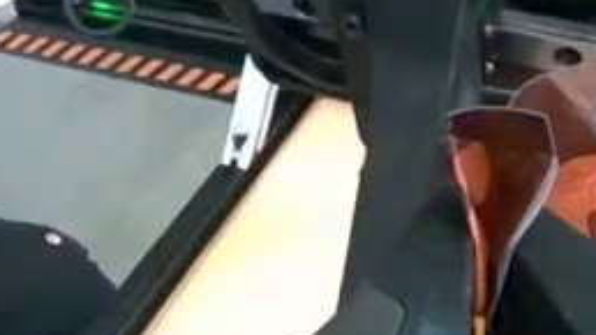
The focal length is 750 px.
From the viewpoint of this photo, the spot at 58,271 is 729 millimeters away.
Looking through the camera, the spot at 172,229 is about 462 millimeters away.
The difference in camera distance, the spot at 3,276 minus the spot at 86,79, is -1459 millimeters.
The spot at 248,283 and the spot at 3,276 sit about 376 millimeters from each other.
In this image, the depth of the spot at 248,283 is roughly 432 millimeters.
